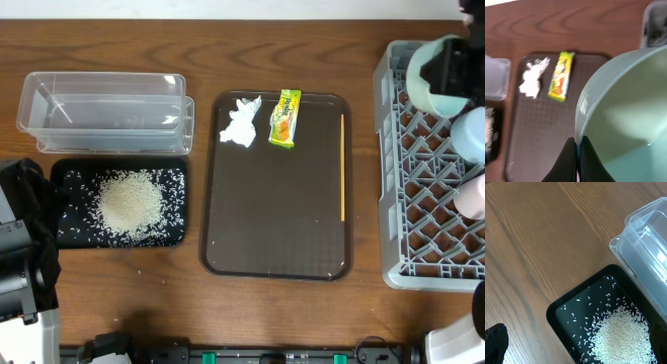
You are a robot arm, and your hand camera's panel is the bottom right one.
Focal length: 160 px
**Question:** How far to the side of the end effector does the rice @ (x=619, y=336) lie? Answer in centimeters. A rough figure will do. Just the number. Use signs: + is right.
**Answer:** 9

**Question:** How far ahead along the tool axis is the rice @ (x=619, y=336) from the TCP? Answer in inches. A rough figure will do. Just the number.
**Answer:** 7

